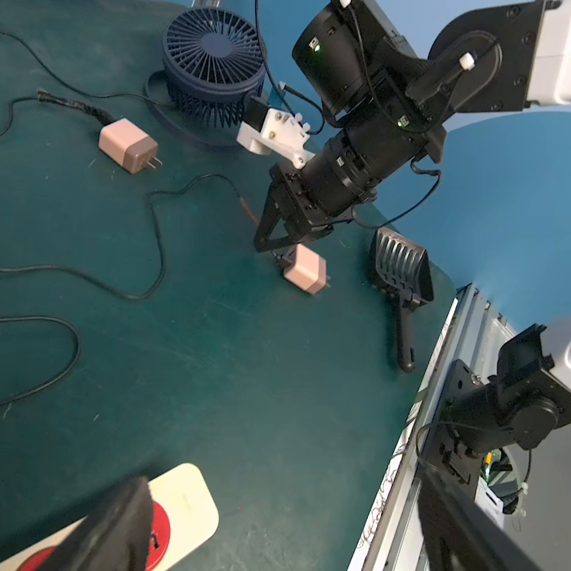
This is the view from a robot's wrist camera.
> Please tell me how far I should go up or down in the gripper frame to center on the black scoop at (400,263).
The TCP, moving up or down in the gripper frame to center on the black scoop at (400,263), needs to go 0.135 m down.
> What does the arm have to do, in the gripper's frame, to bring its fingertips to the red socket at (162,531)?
Estimate: 0.072 m left, 0.136 m down and 0.062 m forward.
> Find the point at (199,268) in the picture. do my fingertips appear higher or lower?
The fingertips are lower in the picture.
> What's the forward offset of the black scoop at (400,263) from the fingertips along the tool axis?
That'd be 0.388 m.
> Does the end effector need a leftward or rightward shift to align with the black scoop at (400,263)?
Right!
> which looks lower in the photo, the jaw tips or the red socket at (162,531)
The red socket at (162,531) is lower in the photo.
